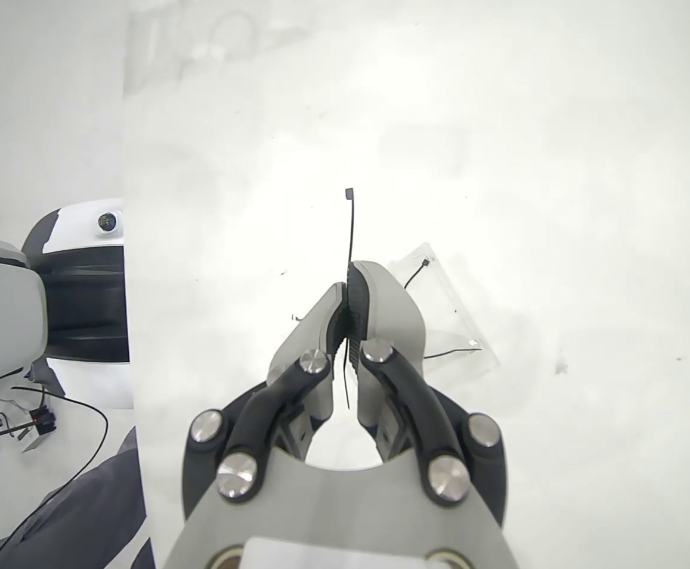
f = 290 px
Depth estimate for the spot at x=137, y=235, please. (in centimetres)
29.3 centimetres
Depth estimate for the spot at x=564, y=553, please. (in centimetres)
19.6 centimetres
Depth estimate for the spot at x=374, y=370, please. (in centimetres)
8.7 centimetres
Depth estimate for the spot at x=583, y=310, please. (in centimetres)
19.4 centimetres
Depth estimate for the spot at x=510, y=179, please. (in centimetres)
20.5 centimetres
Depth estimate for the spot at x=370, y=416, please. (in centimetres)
9.2 centimetres
